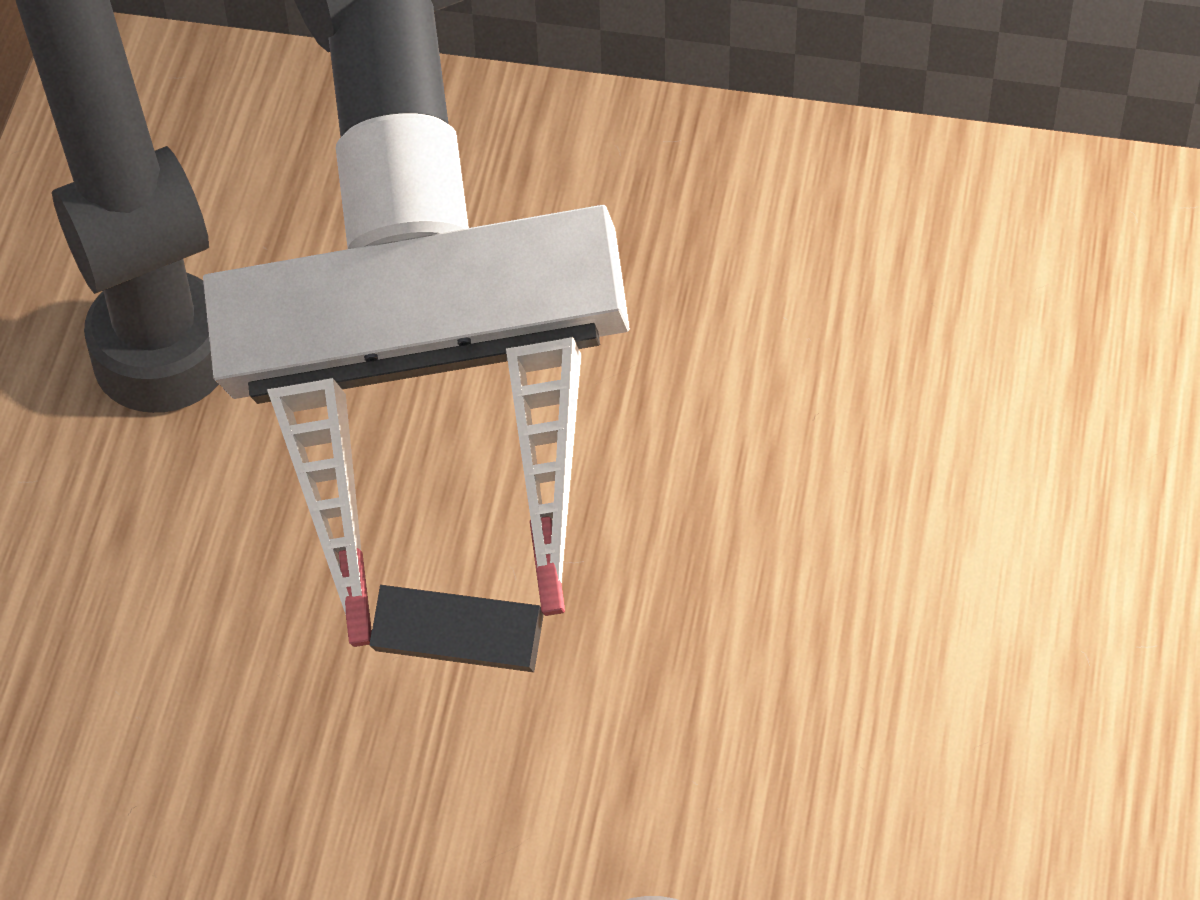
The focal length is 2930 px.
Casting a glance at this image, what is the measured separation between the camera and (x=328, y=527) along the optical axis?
1.047 metres

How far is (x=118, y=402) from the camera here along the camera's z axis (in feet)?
4.674

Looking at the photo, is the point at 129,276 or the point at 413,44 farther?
the point at 129,276

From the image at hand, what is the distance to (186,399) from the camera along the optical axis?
1419 mm

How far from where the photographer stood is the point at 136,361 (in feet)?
4.597

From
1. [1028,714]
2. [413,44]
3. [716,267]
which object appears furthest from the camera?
[716,267]

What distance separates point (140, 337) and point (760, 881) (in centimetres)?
39.6

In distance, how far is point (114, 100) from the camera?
1.299m

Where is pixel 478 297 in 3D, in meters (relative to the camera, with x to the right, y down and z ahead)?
(-0.043, -0.054, 1.044)

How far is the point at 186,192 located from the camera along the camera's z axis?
1.339 metres

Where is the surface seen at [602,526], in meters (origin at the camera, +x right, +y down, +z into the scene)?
(0.001, 0.036, 1.382)

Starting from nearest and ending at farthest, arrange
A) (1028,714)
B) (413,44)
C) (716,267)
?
(413,44), (1028,714), (716,267)

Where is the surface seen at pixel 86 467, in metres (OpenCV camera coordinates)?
(-0.247, 0.008, 1.408)

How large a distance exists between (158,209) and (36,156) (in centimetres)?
21.6

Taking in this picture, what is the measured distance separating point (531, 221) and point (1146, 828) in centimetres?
43.1

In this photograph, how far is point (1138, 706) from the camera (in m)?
1.319

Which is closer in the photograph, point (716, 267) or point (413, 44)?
point (413, 44)

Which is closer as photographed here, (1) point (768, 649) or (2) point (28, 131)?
(1) point (768, 649)

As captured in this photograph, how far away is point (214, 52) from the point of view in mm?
1567

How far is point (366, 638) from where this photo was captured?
102.9 centimetres

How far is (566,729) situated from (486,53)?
1.359 ft

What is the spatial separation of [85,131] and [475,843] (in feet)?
1.180

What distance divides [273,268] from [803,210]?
49.3 cm
